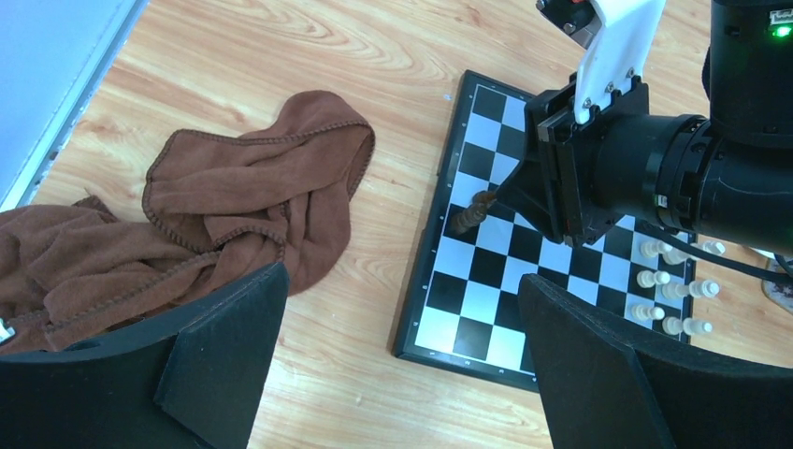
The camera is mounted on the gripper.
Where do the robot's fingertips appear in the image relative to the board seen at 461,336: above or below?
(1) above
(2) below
1
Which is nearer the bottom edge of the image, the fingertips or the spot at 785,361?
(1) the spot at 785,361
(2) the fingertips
1
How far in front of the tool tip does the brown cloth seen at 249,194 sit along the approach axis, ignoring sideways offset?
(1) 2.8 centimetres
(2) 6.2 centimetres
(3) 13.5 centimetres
3
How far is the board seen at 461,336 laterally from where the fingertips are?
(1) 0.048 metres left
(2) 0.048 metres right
2
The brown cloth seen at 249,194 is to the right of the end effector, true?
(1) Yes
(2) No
2
